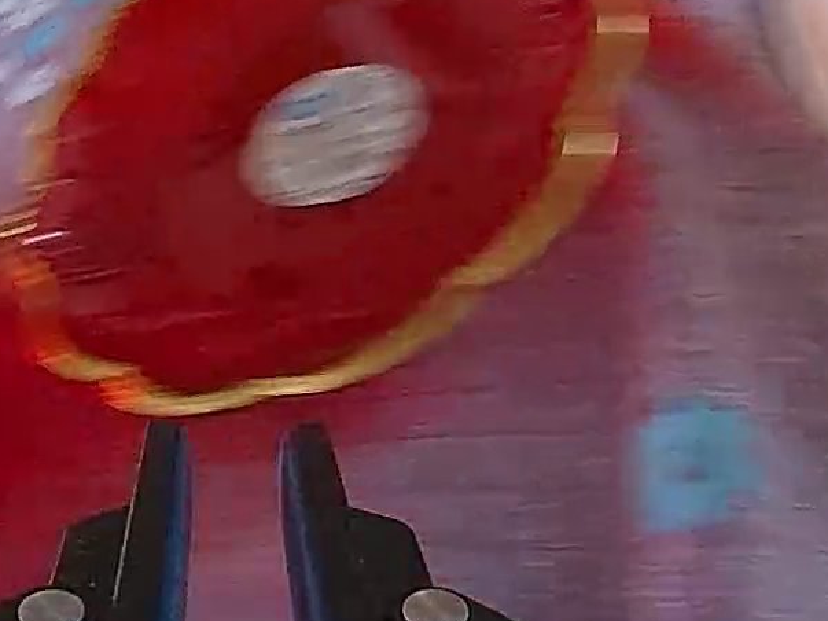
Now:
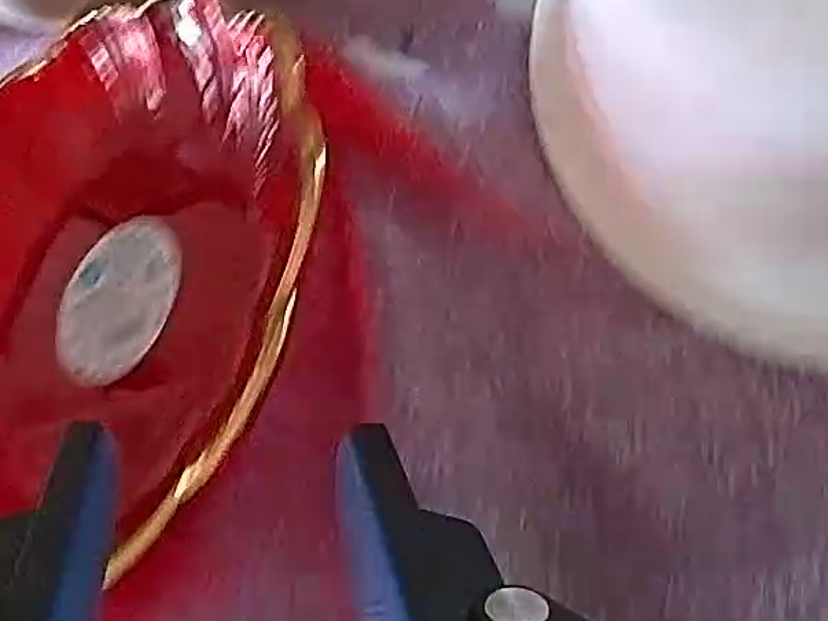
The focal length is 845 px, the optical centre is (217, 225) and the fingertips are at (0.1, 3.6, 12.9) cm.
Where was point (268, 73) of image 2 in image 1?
out of view
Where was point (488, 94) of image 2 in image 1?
[734, 8]
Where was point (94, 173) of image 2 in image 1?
[323, 14]
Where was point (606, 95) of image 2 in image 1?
out of view
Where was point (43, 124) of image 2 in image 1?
out of view
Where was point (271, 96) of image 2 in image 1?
out of view
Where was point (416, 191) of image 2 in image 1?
[676, 72]
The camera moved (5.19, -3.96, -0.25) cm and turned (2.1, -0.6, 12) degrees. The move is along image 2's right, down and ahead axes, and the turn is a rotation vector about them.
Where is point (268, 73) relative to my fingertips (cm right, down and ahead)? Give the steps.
Match in image 1: out of view, so can't triangulate
Depth ≈ 17.0 cm
Right of the camera = (x − centre x) × depth / focal length = (268 − 217) × 17.0 / 845 = 1.0 cm
Down from the camera = (y − centre y) × depth / focal length = (73 − 225) × 17.0 / 845 = -3.1 cm
From the fingertips = (right, down, depth) − fingertips = (1.0, -3.1, 17.0) − (0.1, 3.6, 12.9) = (0.9, -6.7, 4.1) cm
If I closed now, would that point be between the fingertips? no
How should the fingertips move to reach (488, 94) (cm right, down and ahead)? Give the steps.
Match in image 1: (734, 8)
Lens distortion: too large to triangulate
Depth ≈ 15.8 cm
Right of the camera ≈ 5.3 cm
Down from the camera ≈ -2.6 cm
From the fingertips = (right, down, depth) − fingertips = (5.3, -2.6, 15.8) − (0.1, 3.6, 12.9) = (5.2, -6.2, 2.9) cm
If I closed now, would that point be between the fingertips? no
